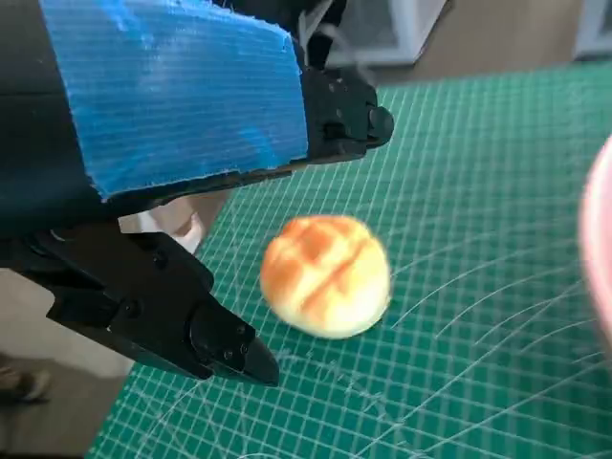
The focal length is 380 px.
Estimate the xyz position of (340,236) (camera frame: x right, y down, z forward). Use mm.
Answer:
(21, 3, 214)

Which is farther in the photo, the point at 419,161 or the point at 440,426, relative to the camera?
the point at 419,161

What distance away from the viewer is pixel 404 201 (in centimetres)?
27.1

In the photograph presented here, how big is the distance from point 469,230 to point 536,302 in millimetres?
58

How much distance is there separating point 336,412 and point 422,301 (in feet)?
0.26

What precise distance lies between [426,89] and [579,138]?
5.23 inches

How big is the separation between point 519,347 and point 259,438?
5.78 inches

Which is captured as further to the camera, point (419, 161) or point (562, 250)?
point (419, 161)

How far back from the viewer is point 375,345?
21.6cm

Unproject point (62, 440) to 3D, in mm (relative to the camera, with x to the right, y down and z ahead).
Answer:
(-671, 578, 1029)

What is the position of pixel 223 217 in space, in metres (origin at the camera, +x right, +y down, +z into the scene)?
(-0.072, -0.013, 0.330)

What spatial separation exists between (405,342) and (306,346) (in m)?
0.06

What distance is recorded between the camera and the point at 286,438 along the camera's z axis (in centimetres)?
20.2

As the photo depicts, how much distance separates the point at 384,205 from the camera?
10.85 inches

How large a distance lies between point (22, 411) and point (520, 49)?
6.337 feet

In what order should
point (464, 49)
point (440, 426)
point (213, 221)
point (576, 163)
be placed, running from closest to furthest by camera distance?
point (440, 426), point (576, 163), point (213, 221), point (464, 49)

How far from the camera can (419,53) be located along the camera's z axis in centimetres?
136.6

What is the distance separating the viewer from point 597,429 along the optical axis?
160 mm

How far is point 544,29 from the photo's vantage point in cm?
120.1

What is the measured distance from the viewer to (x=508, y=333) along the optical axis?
0.20 m

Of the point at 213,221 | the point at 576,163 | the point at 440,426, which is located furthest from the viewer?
the point at 213,221

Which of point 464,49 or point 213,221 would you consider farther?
point 464,49

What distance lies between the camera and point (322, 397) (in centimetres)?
20.9
